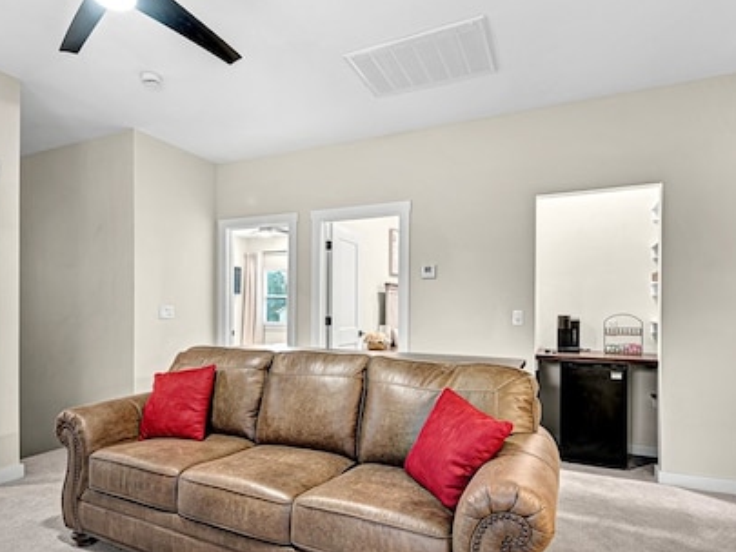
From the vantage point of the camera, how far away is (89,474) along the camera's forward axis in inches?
89.7

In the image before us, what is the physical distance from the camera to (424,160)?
178 inches

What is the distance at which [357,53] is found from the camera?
320 cm

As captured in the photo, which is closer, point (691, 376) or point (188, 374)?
point (188, 374)

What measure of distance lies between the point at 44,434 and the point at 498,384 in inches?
178

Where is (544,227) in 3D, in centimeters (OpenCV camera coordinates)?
(159, -43, 485)

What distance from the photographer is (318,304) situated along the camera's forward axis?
493 cm

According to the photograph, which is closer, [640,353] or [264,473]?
[264,473]

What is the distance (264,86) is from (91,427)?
250 cm

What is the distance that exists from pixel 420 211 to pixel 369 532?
3203 millimetres

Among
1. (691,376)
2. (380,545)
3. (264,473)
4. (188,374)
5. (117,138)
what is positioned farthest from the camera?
(117,138)

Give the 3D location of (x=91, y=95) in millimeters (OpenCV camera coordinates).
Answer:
(-2024, -1313, 3640)

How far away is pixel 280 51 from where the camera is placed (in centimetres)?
316

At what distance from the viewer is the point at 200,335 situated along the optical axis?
4981 millimetres

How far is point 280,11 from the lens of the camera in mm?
2744

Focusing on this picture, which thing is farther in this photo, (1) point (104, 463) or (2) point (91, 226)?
(2) point (91, 226)

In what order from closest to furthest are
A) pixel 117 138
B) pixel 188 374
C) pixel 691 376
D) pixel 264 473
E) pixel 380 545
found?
pixel 380 545 < pixel 264 473 < pixel 188 374 < pixel 691 376 < pixel 117 138

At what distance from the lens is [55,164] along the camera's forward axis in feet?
15.5

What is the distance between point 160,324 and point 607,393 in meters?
3.77

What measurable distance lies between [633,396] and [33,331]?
554cm

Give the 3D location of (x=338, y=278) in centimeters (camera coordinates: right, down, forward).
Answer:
(-31, 4, 514)

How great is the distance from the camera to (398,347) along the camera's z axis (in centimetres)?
457

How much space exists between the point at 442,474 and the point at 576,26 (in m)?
2.55
